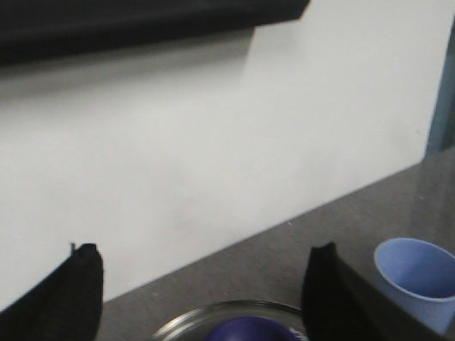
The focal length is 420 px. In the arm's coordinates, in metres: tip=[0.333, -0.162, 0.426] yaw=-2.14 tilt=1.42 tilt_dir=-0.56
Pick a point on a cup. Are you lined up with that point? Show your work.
Cup: pixel (421, 275)
Going straight down, the gripper lands: below the picture
Gap right in the picture: about 0.206 m
Gap up in the picture: about 0.228 m
Picture right, in the arm's axes = (cos(yaw), sin(yaw)) = (cos(-2.14), sin(-2.14)) = (-0.539, -0.842)
Picture up, in the arm's axes = (-sin(yaw), cos(yaw)) = (0.842, -0.539)
Move = gap right * picture right + gap up * picture up = 0.206 * (-0.539, -0.842) + 0.228 * (0.842, -0.539) = (0.081, -0.296) m
Target = tip + move = (0.333, -0.162) + (0.081, -0.296) = (0.414, -0.458) m
Distance to move = sqrt(0.081^2 + (-0.296)^2) = 0.307 m
Lined up (within 0.02 m)? 0.307 >= 0.02, so no
